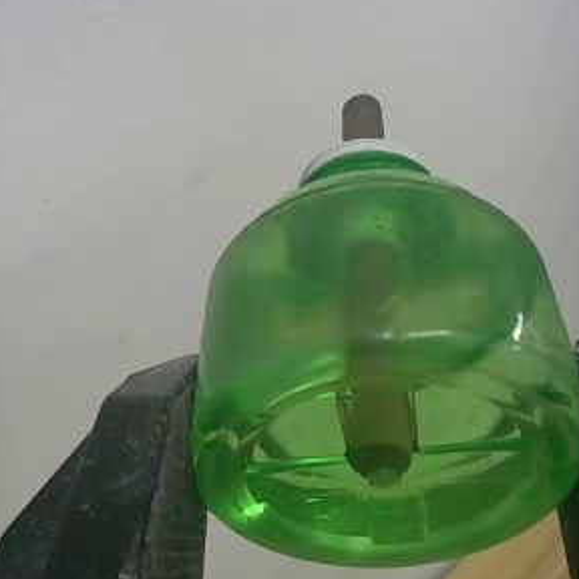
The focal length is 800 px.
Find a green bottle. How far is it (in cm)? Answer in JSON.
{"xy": [395, 419], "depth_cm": 7.8}
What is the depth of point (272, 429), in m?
0.079
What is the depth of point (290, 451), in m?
0.080
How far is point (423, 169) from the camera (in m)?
0.107
